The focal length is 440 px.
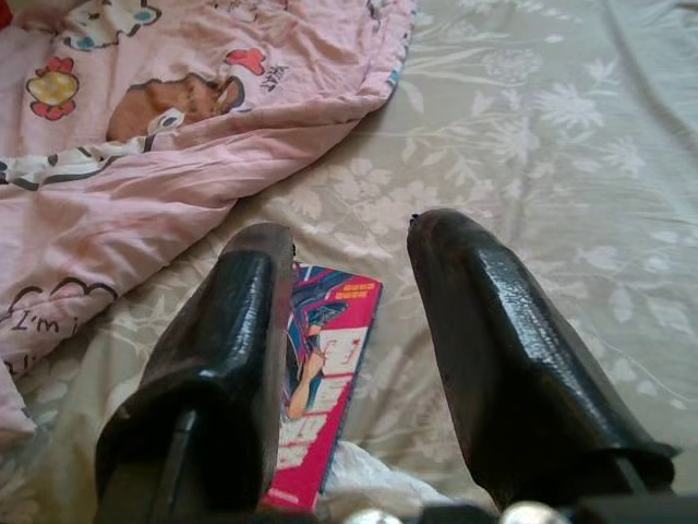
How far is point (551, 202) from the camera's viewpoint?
47.0 cm

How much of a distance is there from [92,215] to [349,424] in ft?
1.01

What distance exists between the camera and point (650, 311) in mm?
390

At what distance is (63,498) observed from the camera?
1.137 ft

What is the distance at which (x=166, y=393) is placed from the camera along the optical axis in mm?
63

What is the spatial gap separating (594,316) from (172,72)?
2.013 ft

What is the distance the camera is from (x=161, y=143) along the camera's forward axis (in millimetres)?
507

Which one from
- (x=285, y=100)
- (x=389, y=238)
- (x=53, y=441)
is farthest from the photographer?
(x=285, y=100)

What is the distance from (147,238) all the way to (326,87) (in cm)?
30.9

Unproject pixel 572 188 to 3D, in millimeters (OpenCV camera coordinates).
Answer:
(248, -78, 480)

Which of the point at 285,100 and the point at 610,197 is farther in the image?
the point at 285,100

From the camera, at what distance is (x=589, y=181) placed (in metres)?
0.48

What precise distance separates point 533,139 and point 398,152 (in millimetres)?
165

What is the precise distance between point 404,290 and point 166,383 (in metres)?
0.36

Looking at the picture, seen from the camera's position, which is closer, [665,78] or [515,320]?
[515,320]

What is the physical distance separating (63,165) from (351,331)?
37.5 centimetres

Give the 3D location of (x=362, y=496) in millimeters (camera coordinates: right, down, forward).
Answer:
(11, 171, 315)

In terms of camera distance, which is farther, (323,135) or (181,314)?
(323,135)

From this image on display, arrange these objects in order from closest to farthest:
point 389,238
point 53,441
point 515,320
point 515,320
point 53,441
point 389,238

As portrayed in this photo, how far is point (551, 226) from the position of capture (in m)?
0.45

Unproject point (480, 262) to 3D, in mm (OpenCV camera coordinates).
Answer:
(21, 1, 69)

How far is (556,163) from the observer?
50.3 centimetres

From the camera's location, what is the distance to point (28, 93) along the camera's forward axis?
0.60 meters
